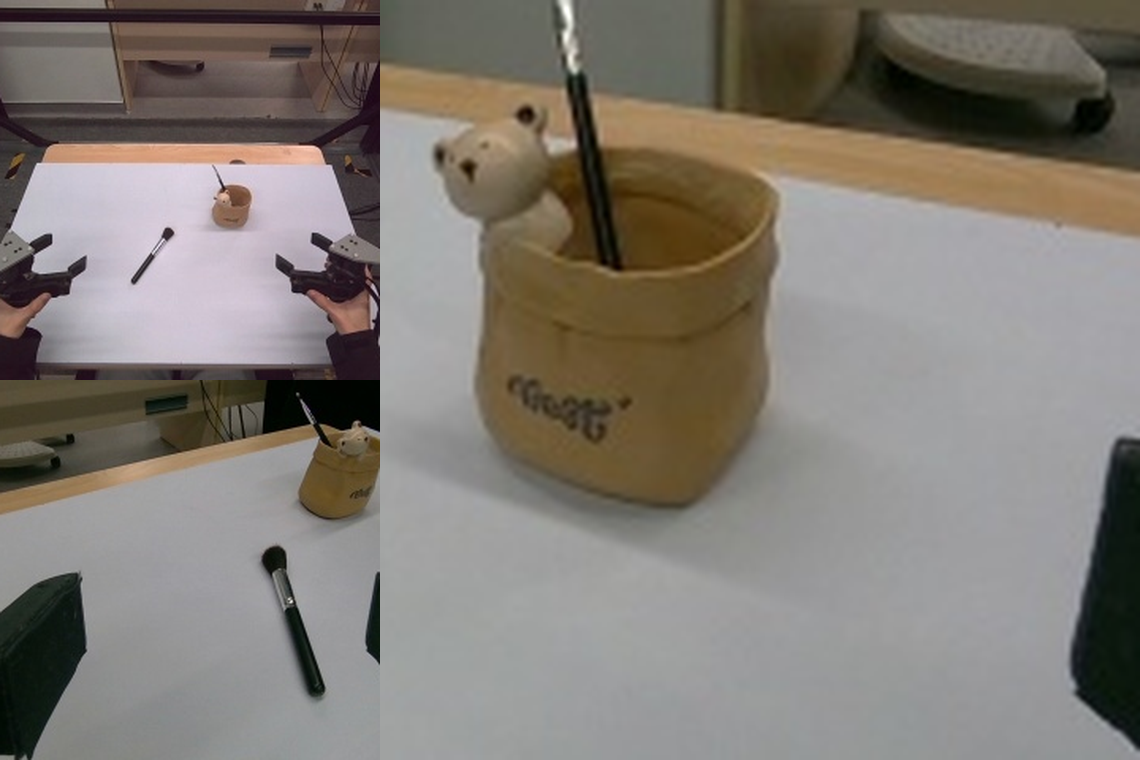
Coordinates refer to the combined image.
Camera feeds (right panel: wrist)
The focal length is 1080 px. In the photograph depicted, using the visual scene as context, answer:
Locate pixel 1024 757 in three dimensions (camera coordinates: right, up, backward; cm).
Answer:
(5.4, -8.1, -24.6)

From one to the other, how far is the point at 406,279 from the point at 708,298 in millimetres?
178

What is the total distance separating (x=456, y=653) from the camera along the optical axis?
254mm

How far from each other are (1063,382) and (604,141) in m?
0.269

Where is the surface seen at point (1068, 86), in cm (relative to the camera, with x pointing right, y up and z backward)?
(47.2, 46.8, -189.9)

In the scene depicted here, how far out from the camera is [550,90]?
1.932 ft

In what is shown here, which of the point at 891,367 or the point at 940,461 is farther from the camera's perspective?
the point at 891,367

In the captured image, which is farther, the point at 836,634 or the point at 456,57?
the point at 456,57

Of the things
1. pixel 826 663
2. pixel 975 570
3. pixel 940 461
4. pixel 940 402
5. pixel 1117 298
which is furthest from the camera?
pixel 1117 298

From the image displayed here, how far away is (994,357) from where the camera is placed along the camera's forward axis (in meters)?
0.365

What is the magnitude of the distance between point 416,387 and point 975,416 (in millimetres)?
172

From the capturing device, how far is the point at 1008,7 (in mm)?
1470

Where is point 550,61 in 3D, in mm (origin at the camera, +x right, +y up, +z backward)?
(-330, 503, -1681)

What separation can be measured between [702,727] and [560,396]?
9.1 centimetres

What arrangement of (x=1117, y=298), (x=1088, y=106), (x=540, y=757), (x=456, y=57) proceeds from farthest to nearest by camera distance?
1. (x=1088, y=106)
2. (x=456, y=57)
3. (x=1117, y=298)
4. (x=540, y=757)

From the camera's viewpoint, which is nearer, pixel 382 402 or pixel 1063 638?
pixel 1063 638

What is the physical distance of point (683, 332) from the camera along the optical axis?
0.266 meters

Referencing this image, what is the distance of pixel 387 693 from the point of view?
24.3cm

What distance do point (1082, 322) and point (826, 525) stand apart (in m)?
0.131

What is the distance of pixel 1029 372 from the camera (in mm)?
359

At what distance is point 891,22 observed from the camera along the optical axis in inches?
79.67

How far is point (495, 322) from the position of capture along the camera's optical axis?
0.931ft

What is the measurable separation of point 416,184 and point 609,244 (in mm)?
196
